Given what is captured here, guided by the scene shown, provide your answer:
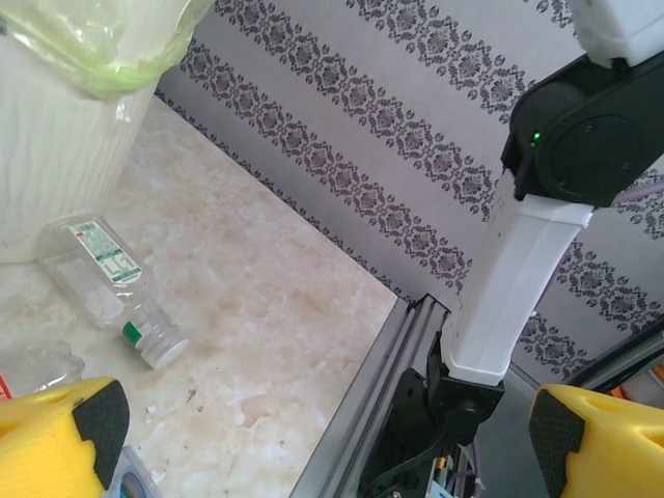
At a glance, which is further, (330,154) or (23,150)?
(330,154)

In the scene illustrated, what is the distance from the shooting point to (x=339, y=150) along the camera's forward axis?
0.727m

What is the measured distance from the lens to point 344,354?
0.532m

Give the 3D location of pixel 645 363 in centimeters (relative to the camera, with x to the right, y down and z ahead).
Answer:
(50.0, 17.3, 62.9)

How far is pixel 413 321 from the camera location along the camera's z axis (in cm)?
68.3

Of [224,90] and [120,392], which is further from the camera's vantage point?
[224,90]

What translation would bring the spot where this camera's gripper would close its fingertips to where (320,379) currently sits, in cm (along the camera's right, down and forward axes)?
(-0.7, 11.5, 38.7)

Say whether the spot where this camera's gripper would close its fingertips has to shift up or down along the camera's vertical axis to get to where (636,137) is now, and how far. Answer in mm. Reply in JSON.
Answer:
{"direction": "up", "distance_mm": 103}

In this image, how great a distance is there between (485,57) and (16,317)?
2.125 feet

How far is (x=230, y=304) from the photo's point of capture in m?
0.491

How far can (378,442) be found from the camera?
45.3 centimetres

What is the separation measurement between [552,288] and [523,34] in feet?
1.271

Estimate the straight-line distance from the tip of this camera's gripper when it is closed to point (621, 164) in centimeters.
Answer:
25.6

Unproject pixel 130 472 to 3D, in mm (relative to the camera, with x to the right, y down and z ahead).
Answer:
(-145, 163, 299)

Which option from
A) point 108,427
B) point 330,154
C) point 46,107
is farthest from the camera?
point 330,154

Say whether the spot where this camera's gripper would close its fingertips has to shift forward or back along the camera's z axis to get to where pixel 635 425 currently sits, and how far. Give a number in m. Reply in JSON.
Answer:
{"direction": "back", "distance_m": 0.023}

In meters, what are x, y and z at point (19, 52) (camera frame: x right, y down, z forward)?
(-0.188, -0.123, 0.248)

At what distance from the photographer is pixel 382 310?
2.115 ft

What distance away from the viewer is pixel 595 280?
24.87 inches

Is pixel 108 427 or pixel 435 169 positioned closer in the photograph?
pixel 108 427

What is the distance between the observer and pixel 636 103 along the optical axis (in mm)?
231

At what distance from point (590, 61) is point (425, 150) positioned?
15.47 inches

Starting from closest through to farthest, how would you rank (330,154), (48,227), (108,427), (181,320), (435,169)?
(108,427)
(48,227)
(181,320)
(435,169)
(330,154)

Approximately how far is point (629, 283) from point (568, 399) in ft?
2.210

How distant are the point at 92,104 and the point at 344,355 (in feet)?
1.277

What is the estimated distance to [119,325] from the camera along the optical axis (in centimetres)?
39.7

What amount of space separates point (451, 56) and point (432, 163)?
16.0cm
